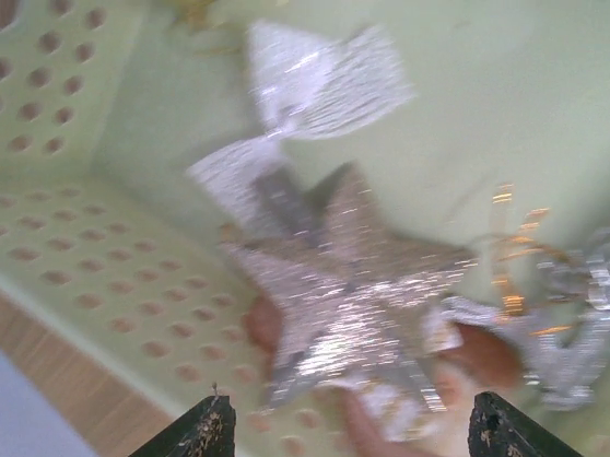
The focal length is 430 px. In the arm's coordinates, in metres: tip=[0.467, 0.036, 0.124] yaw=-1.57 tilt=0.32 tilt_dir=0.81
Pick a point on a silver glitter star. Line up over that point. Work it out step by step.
Silver glitter star: at (353, 295)
Going straight down, the gripper lands at: (396, 314)
Gap right in the image ≈ -0.016 m
Gap up in the image ≈ 0.008 m
Image right, in the arm's axes = (cos(yaw), sin(yaw)) = (cos(-1.57), sin(-1.57)) = (0.001, -1.000)
Image up, in the arm's axes = (-sin(yaw), cos(yaw)) = (1.000, 0.001)
Move = gap right · image right + gap up · image up = -0.016 · (0.001, -1.000) + 0.008 · (1.000, 0.001) = (0.008, 0.016) m
Target = tip + move = (0.467, 0.036) + (0.008, 0.016) = (0.475, 0.052) m
Distance to move = √(0.008² + 0.016²) = 0.018 m
Lined up already (within 0.02 m)? 0.018 < 0.02, so yes
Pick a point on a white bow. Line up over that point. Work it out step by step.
White bow: at (319, 88)
Going straight down, the gripper lands at: (396, 314)
Gap right in the image ≈ -0.034 m
Gap up in the image ≈ 0.086 m
Image right, in the arm's axes = (cos(yaw), sin(yaw)) = (cos(-1.57), sin(-1.57)) = (0.001, -1.000)
Image up, in the arm's axes = (-sin(yaw), cos(yaw)) = (1.000, 0.001)
Move = gap right · image right + gap up · image up = -0.034 · (0.001, -1.000) + 0.086 · (1.000, 0.001) = (0.086, 0.034) m
Target = tip + move = (0.467, 0.036) + (0.086, 0.034) = (0.553, 0.070) m
Distance to move = √(0.086² + 0.034²) = 0.092 m
Lined up already (within 0.02 m)? 0.092 ≥ 0.02, so no
